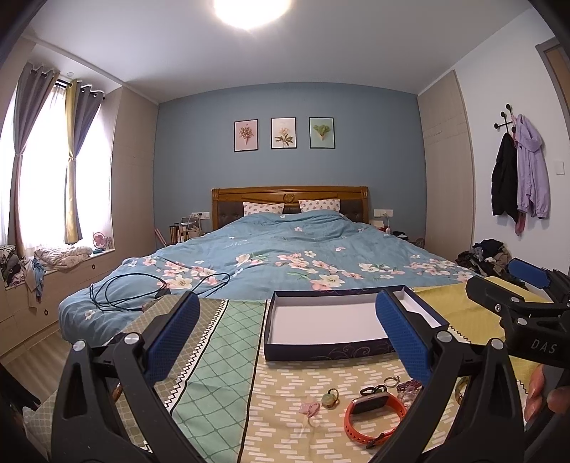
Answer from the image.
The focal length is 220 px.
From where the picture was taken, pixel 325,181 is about 2484 millimetres away.
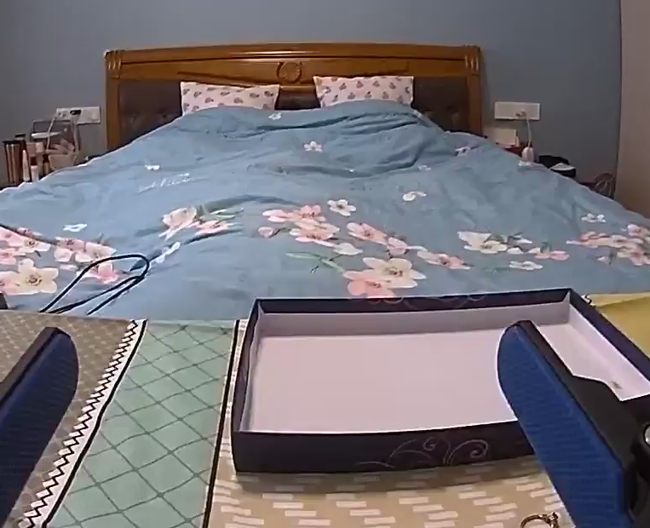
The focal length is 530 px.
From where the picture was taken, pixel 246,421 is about 339 millimetres away.
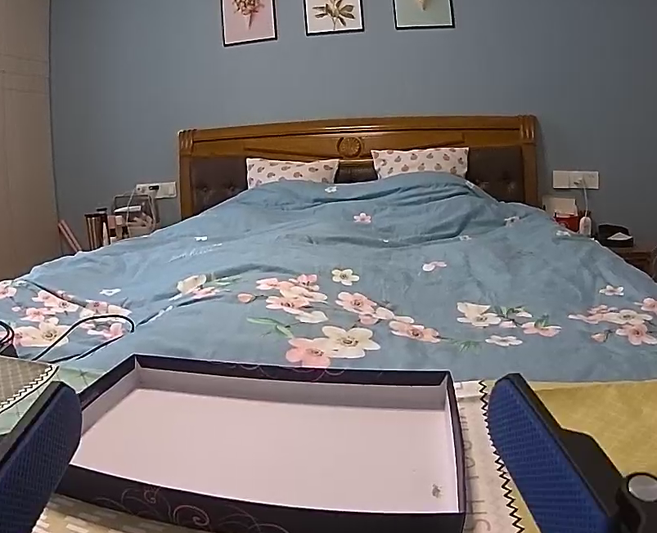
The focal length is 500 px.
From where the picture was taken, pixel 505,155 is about 2232 millimetres away.
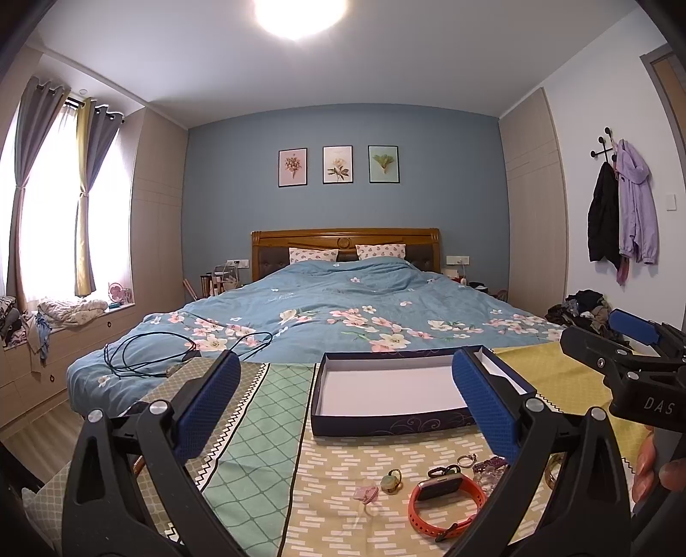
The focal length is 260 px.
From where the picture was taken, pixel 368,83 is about 1985 millimetres away.
